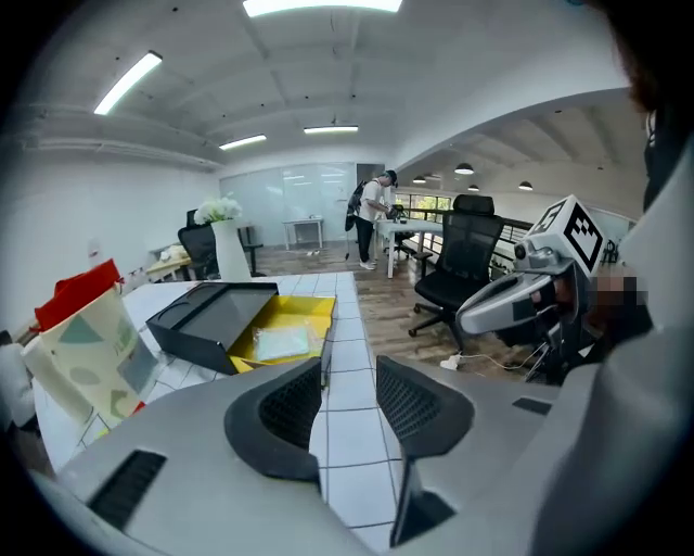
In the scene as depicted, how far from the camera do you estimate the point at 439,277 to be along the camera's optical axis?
128.2cm

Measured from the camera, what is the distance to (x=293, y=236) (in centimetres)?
444.6

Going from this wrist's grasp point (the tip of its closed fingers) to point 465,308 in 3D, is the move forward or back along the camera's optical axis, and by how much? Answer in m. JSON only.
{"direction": "forward", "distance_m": 0.046}

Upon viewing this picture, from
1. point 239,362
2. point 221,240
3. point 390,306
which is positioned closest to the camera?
point 239,362

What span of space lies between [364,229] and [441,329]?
1.83 meters

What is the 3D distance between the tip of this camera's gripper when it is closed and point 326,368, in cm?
16.5

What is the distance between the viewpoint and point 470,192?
12.969ft

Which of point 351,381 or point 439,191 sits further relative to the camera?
point 439,191

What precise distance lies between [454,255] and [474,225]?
30.5cm

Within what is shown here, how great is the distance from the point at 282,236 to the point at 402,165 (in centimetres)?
385.1

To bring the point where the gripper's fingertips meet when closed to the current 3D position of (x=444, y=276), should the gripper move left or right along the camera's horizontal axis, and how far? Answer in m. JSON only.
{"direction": "right", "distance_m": 0.826}

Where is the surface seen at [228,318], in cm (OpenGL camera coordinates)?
(-22.9, -8.0, -26.7)

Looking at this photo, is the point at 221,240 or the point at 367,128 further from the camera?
the point at 367,128

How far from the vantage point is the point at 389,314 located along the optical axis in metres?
1.60

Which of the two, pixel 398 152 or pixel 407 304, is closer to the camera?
pixel 407 304

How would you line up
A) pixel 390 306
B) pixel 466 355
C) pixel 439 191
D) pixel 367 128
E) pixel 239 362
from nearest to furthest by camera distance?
pixel 239 362 < pixel 466 355 < pixel 390 306 < pixel 367 128 < pixel 439 191

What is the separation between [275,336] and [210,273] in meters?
1.47

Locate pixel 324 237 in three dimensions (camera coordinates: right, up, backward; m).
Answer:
(-0.657, 1.127, -4.520)

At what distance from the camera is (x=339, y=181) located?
410.0cm

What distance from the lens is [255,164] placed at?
3.82m

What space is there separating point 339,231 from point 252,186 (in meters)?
2.97

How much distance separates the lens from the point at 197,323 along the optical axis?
247 millimetres

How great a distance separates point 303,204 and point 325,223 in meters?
0.83

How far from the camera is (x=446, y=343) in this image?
3.877 ft

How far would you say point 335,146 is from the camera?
12.307ft

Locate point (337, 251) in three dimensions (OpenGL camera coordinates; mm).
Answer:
(-244, 615, -3869)

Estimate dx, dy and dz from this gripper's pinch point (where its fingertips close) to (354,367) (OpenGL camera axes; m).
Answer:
(0.002, -0.096, -0.139)
